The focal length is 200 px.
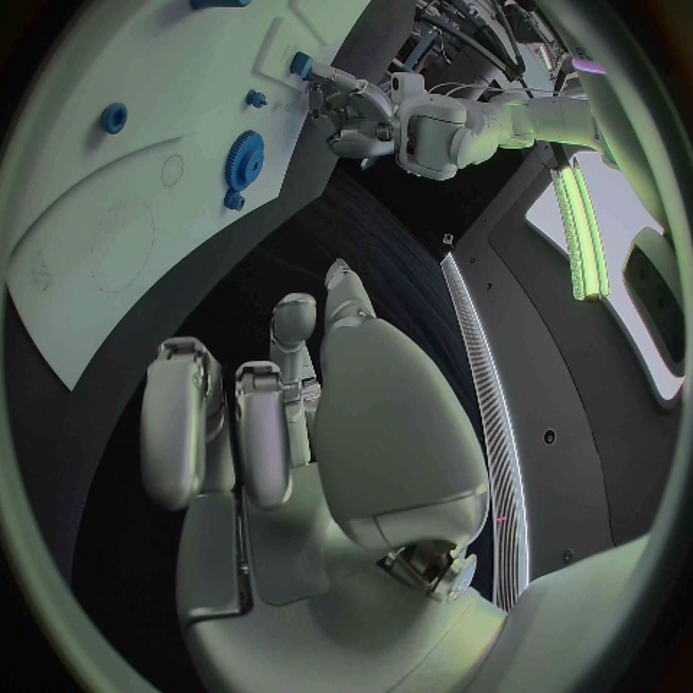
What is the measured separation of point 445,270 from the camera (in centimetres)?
270.5

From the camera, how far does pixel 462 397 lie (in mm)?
1348

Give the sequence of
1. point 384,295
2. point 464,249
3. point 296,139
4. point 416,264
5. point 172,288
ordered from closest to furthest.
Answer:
point 172,288, point 296,139, point 384,295, point 416,264, point 464,249

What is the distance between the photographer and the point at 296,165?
13.19 inches

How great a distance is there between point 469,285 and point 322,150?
8.101ft

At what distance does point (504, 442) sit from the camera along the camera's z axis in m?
1.163

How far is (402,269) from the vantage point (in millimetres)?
1660

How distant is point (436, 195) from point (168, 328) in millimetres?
3039

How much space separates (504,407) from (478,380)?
15.06 inches

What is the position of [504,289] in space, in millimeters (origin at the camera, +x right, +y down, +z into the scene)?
(1806, -497, 1664)

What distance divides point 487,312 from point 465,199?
1.462 metres

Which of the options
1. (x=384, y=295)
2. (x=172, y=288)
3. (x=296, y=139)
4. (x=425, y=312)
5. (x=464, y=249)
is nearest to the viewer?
(x=172, y=288)

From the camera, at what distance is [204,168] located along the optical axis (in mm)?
129

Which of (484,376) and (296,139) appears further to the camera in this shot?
(484,376)

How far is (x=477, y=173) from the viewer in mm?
1941

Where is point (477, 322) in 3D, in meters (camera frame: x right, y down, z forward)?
(1.550, -0.209, 1.892)

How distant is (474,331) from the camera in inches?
74.66

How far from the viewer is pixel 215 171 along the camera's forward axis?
146mm

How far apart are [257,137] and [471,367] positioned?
2.204 metres

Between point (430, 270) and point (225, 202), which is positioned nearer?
point (225, 202)

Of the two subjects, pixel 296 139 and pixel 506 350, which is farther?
pixel 506 350

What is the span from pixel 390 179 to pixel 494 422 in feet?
8.190

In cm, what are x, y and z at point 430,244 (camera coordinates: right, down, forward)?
(138.0, -124.1, 264.9)
